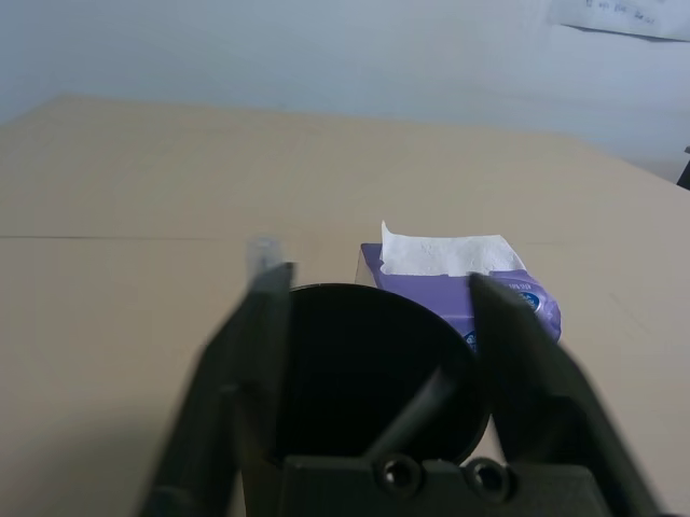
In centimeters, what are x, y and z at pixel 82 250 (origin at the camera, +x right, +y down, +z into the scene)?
(-21.8, -0.9, 35.1)

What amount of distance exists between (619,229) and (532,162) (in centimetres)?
23.6

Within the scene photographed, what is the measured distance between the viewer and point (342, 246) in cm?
40.2

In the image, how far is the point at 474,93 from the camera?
1.009 m

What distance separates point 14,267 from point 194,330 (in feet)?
0.521

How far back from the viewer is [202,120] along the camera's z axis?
0.711 meters

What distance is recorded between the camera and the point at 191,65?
870 millimetres

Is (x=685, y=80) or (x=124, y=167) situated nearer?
(x=124, y=167)

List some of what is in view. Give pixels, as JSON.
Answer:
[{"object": "thin marker", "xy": [417, 413]}]

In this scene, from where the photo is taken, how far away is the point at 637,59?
104.2 cm

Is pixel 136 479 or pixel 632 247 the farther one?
pixel 632 247

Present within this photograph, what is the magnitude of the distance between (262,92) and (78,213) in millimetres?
620

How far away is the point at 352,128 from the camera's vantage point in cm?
75.3

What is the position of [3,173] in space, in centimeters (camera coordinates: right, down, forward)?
(-36.8, -9.5, 45.4)

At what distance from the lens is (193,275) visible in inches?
13.32

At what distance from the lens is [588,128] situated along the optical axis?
1.121 m

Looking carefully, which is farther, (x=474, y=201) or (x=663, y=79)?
(x=663, y=79)

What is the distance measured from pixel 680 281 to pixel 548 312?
27.2 centimetres
